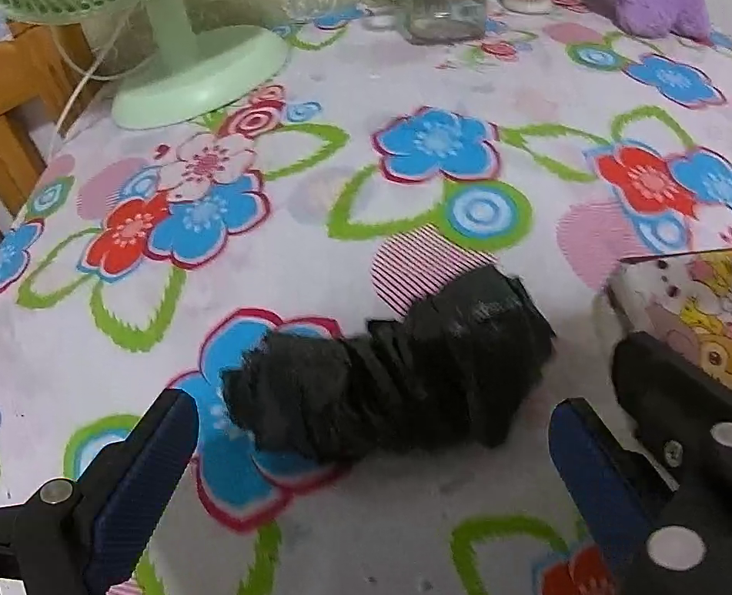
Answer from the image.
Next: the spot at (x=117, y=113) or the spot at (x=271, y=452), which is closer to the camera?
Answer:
The spot at (x=271, y=452) is in front.
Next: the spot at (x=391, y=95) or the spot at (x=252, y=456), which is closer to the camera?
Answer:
The spot at (x=252, y=456) is in front.
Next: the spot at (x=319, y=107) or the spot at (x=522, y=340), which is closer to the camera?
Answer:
The spot at (x=522, y=340) is in front.
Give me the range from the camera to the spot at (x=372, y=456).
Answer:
Around 0.156m.
